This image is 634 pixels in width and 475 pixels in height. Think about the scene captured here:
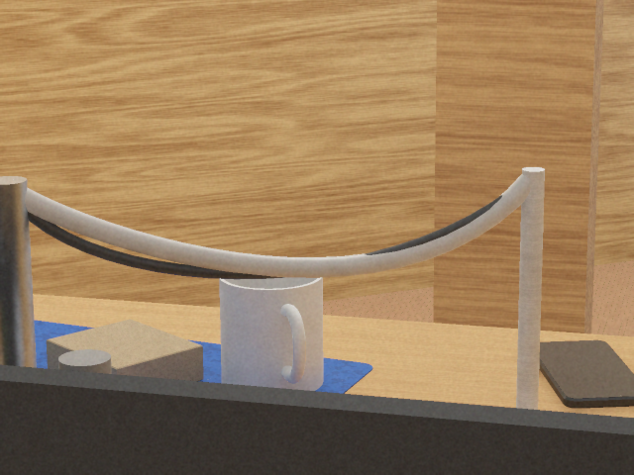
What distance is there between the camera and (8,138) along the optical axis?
147.92 inches

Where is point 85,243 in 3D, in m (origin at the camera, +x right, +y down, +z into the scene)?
(-0.143, 0.004, 1.008)

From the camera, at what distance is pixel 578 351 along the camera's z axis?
137.4 centimetres

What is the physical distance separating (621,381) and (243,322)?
305 millimetres

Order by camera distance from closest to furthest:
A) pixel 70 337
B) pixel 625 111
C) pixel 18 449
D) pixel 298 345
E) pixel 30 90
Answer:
pixel 18 449
pixel 298 345
pixel 70 337
pixel 30 90
pixel 625 111

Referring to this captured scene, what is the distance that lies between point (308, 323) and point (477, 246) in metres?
1.650

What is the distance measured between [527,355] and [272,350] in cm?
26.1

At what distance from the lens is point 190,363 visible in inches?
51.92

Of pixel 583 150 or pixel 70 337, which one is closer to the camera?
pixel 70 337

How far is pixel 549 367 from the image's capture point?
1.335 m

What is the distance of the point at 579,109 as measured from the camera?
9.194ft

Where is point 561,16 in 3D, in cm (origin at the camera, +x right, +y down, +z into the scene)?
(41.5, -37.6, 277.2)

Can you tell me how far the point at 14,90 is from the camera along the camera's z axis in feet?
12.263

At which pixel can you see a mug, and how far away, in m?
(271, 332), 1.273 m

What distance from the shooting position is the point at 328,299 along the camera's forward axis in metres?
4.190

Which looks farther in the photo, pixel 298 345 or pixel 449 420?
pixel 298 345

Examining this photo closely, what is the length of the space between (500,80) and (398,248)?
5.958 feet

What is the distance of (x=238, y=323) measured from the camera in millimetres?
1280
